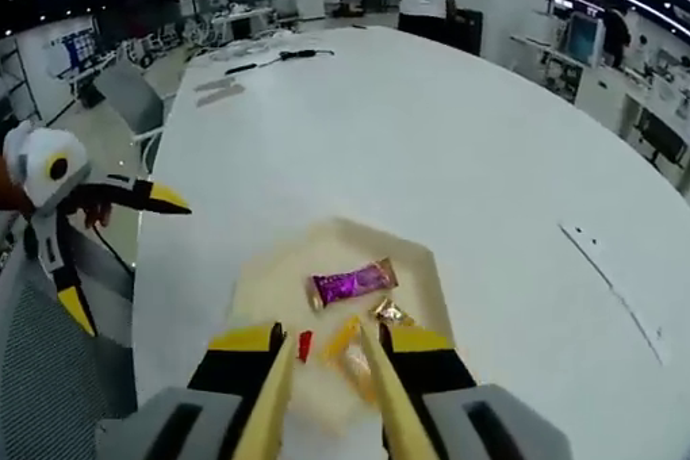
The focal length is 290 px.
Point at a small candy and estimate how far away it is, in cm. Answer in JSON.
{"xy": [372, 278], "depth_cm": 27.5}
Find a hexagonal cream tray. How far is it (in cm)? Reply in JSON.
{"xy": [336, 244], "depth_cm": 32.6}
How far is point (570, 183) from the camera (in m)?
0.390
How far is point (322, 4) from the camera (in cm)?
526.7
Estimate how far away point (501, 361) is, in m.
0.210
